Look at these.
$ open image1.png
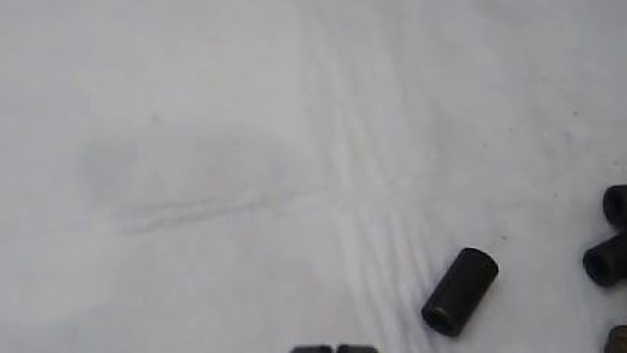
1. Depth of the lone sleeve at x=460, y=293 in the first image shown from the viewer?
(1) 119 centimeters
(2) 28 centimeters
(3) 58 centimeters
(2) 28 centimeters
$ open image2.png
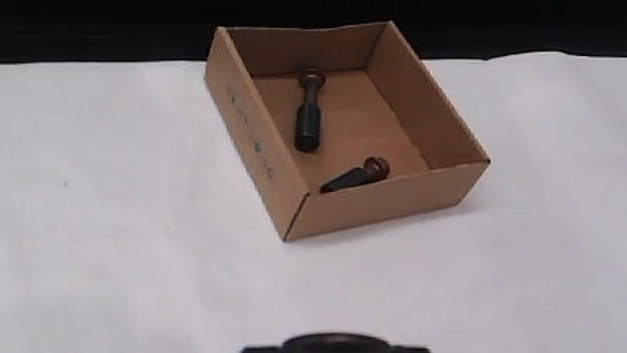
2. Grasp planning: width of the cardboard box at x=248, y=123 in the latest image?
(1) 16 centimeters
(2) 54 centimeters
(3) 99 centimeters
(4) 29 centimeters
(1) 16 centimeters
